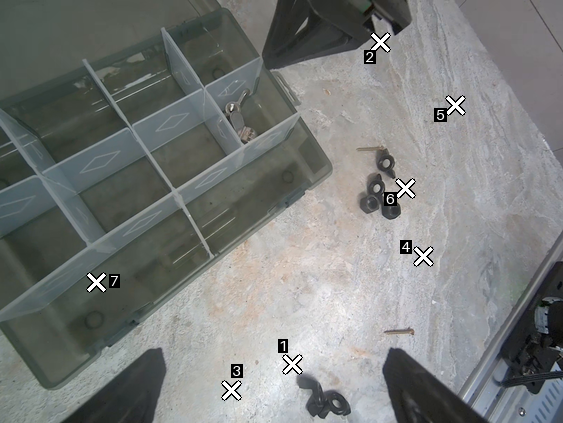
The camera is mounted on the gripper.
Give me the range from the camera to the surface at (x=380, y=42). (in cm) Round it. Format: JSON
{"result_cm": 38}
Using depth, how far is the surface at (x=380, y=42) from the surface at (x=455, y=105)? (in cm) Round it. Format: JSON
{"result_cm": 16}
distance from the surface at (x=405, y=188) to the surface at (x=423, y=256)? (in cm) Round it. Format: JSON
{"result_cm": 9}
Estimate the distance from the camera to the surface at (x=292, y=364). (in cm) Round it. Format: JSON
{"result_cm": 25}
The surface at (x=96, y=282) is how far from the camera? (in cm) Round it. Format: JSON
{"result_cm": 22}
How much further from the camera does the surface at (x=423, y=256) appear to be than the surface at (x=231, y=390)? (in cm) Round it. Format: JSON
{"result_cm": 10}
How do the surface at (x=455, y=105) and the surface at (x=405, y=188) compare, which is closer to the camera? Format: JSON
{"result": "surface at (x=405, y=188)"}
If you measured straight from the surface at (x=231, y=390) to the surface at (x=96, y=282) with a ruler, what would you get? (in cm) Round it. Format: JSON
{"result_cm": 17}
